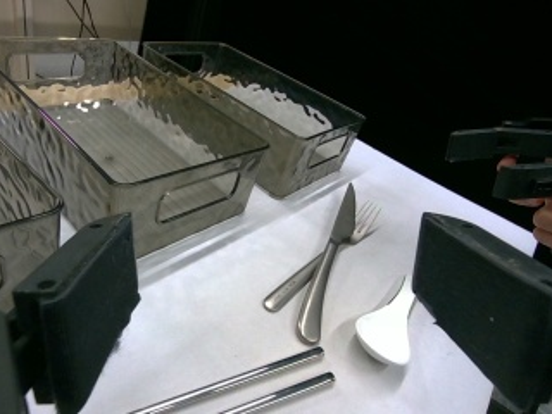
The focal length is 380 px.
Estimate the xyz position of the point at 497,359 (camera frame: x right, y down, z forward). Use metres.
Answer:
(0.043, 0.030, 0.076)

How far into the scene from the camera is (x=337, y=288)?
0.326 metres

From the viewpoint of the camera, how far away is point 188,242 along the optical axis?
12.32 inches

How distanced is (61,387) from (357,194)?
17.30 inches

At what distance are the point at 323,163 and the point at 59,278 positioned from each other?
1.299 ft

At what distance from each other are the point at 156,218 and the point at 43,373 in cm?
20.7

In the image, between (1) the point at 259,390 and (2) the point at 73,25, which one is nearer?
(1) the point at 259,390

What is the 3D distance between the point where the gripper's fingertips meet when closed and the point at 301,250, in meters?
0.241

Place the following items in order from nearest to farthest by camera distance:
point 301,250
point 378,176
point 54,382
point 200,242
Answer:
point 54,382, point 200,242, point 301,250, point 378,176

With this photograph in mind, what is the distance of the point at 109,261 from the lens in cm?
7.9

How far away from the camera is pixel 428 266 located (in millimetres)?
96

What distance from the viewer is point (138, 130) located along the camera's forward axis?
1.413 feet

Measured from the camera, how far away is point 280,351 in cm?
25.8

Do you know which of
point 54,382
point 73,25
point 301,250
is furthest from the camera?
point 73,25

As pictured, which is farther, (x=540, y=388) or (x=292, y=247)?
(x=292, y=247)

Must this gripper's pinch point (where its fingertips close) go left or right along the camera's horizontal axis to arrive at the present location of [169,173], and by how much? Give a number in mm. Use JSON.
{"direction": "left", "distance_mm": 73}

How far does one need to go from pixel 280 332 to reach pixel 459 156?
0.211m

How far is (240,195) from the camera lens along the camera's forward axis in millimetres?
343

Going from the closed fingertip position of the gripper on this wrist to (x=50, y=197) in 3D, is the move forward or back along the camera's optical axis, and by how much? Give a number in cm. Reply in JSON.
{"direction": "forward", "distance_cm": 8.4}

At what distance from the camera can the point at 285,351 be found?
0.851 feet

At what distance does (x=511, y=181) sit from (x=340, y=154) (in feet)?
0.759

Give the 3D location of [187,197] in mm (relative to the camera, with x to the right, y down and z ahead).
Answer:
(-87, -9, 357)

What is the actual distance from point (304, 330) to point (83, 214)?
183 mm

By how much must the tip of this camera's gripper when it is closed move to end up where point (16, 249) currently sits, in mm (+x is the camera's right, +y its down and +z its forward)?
(-135, 14, 69)

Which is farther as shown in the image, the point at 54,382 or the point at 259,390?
the point at 259,390

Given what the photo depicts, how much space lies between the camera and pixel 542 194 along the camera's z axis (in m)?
0.268

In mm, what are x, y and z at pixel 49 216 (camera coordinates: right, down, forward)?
(-119, 5, 186)
